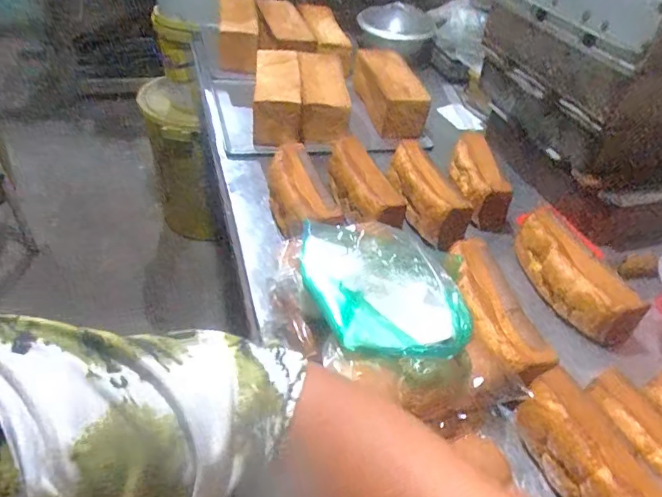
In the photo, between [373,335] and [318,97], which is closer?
[373,335]

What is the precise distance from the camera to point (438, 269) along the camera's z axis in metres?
0.568

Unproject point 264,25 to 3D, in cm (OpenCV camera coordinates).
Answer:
(-15.9, -53.5, 116.9)

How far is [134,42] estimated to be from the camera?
7.164 feet

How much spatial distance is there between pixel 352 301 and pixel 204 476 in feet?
1.101

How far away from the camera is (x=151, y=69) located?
227.5 cm

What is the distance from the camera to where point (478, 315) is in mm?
621

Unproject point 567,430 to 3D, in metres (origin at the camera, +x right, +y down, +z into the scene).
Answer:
(0.242, 0.186, 0.498)

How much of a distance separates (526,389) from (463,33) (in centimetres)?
102.2

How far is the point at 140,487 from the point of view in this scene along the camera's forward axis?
19.2 centimetres

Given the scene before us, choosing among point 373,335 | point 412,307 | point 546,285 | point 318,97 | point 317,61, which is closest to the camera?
point 373,335

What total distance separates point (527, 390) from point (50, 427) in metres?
0.496

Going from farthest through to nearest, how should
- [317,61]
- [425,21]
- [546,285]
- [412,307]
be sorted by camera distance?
1. [425,21]
2. [317,61]
3. [546,285]
4. [412,307]

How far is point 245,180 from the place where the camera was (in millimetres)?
919

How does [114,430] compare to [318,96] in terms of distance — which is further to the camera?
[318,96]

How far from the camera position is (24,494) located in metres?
0.164

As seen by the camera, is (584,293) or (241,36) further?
(241,36)

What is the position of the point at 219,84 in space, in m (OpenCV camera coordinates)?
(-0.282, -0.413, 1.225)

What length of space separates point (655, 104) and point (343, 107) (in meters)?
0.529

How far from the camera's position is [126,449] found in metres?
0.188

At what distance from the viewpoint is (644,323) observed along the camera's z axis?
2.387 feet

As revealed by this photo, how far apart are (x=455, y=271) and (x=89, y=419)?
54.1 centimetres

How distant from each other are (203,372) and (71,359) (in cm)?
5.8
